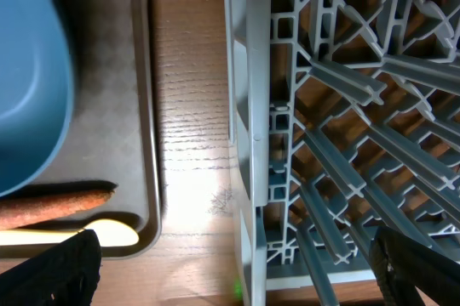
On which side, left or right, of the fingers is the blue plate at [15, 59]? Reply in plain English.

The lateral correction needed for the blue plate at [15, 59] is to the left.

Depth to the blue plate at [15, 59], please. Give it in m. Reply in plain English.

Along the camera's viewing axis, the blue plate at [15, 59] is 0.191 m out.

